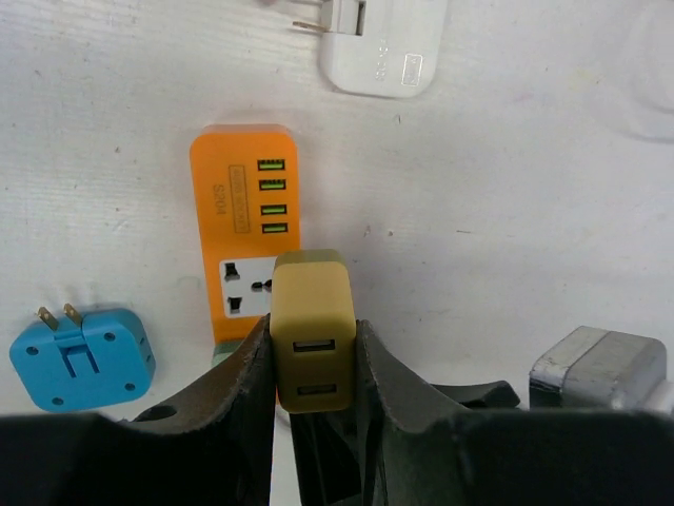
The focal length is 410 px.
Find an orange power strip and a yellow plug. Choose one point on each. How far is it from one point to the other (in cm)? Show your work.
Orange power strip: pixel (244, 163), depth ≈ 18.8 cm
Yellow plug: pixel (312, 326), depth ≈ 12.0 cm
Difference across the image ≈ 7.2 cm
Depth difference = 18.8 − 12.0 = 6.8 cm
Straight-line distance = √(difference across the image² + depth difference²) = √(7.2² + 6.8²) = 9.9 cm
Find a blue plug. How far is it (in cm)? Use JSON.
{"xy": [76, 363], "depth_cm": 22.7}
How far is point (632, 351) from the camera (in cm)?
10.5
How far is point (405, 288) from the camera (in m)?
0.266
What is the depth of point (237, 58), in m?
0.196
